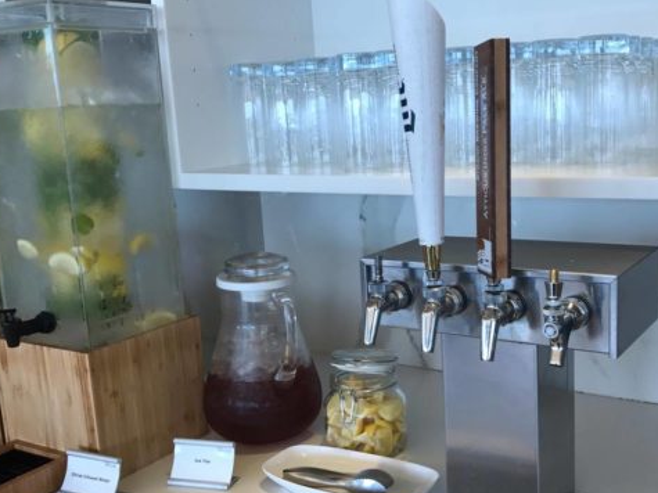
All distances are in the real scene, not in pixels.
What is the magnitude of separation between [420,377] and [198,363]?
17.6 inches

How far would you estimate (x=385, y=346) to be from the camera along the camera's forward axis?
1699 mm

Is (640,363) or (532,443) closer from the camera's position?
(532,443)

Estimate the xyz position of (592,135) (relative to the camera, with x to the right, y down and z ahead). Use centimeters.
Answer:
(36, -15, 111)

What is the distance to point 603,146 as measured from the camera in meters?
1.10

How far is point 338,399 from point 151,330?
0.32 m

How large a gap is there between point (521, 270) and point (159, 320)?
69 cm

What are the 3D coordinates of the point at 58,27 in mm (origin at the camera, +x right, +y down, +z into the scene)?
(-385, -314, 1241)

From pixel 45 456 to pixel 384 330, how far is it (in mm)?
695

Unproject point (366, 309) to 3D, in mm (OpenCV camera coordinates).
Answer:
(47, 78, 1031)

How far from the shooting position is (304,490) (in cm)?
117

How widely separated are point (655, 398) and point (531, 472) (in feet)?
1.63

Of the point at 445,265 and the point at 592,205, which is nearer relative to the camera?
the point at 445,265

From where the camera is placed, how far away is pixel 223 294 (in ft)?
4.66

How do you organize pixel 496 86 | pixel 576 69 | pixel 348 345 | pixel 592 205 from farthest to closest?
pixel 348 345 → pixel 592 205 → pixel 576 69 → pixel 496 86

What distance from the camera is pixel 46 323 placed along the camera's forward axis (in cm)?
132

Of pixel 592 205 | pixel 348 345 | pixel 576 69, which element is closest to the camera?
pixel 576 69

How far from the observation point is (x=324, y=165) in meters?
1.37

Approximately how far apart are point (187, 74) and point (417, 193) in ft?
2.02

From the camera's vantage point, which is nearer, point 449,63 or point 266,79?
point 449,63

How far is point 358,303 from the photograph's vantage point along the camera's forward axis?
1744mm

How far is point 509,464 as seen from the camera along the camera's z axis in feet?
3.36

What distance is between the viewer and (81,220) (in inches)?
50.6
